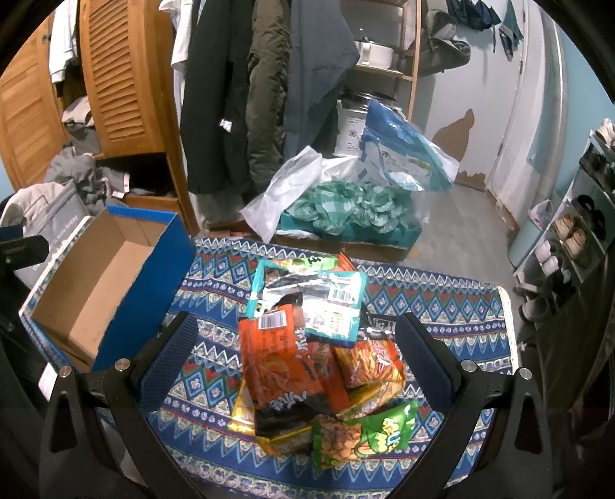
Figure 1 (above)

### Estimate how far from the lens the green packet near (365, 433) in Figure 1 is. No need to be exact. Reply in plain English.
The distance from the camera to the green packet near (365, 433) in Figure 1 is 200 millimeters.

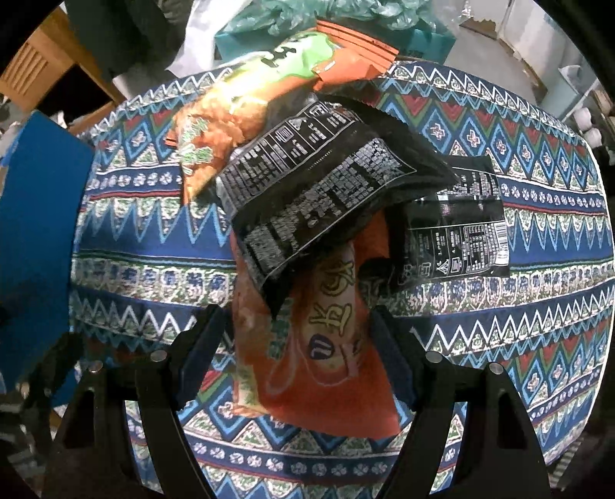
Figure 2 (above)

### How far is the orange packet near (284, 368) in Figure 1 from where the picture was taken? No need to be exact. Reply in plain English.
The distance from the camera to the orange packet near (284, 368) in Figure 1 is 228 millimeters.

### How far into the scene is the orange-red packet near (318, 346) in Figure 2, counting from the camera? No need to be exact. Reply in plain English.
From the lens, the orange-red packet near (318, 346) in Figure 2 is about 100 millimeters away.

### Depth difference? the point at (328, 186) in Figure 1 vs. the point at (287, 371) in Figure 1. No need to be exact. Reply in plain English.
Along the viewing axis, the point at (328, 186) in Figure 1 lies beyond the point at (287, 371) in Figure 1 by 295 millimeters.

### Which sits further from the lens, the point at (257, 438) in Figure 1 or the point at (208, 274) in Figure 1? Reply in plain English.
Between the point at (208, 274) in Figure 1 and the point at (257, 438) in Figure 1, the greater distance from the camera belongs to the point at (208, 274) in Figure 1.

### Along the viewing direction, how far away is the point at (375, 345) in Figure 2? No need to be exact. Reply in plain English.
Along the camera's viewing axis, the point at (375, 345) in Figure 2 is 95 millimeters out.

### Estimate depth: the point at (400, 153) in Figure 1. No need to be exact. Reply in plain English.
Seen from the camera, the point at (400, 153) in Figure 1 lies at a depth of 422 millimeters.

